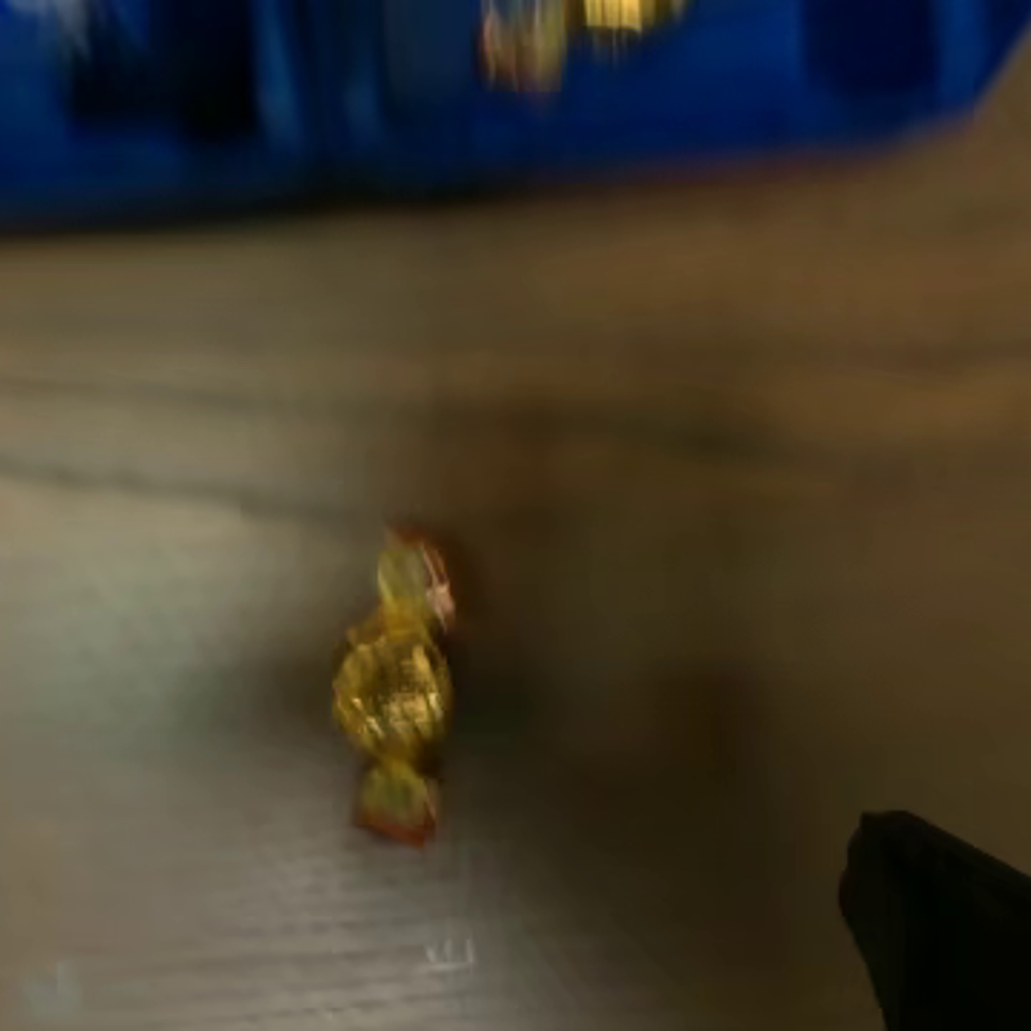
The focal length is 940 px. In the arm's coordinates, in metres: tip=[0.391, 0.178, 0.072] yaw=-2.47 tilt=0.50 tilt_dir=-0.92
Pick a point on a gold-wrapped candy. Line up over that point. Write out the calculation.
Gold-wrapped candy: at (396, 697)
Going straight down, the gripper lands at: (420, 703)
Gap right in the image ≈ -0.004 m
Gap up in the image ≈ 0.002 m
Image right, in the arm's axes = (cos(yaw), sin(yaw)) = (cos(-2.47), sin(-2.47)) = (-0.783, -0.622)
Image up, in the arm's axes = (-sin(yaw), cos(yaw)) = (0.622, -0.783)
Move = gap right * image right + gap up * image up = -0.004 * (-0.783, -0.622) + 0.002 * (0.622, -0.783) = (0.004, 0.001) m
Target = tip + move = (0.391, 0.178) + (0.004, 0.001) = (0.395, 0.179) m
Distance to move = sqrt(0.004^2 + 0.001^2) = 0.004 m
Lined up already (within 0.02 m)? 0.004 < 0.02, so yes
